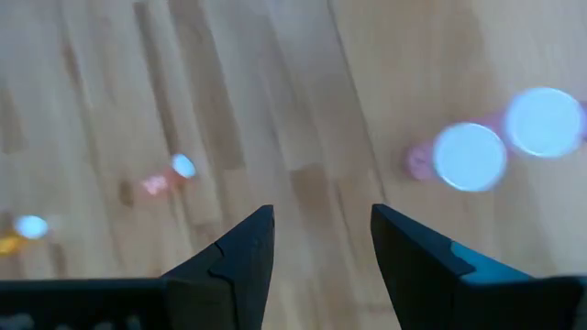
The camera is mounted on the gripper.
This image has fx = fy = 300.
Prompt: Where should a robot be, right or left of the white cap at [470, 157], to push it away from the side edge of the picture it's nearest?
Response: Right

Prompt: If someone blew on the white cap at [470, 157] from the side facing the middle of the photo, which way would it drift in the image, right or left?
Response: Right

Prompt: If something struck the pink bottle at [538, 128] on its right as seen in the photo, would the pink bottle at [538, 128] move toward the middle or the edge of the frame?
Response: The middle

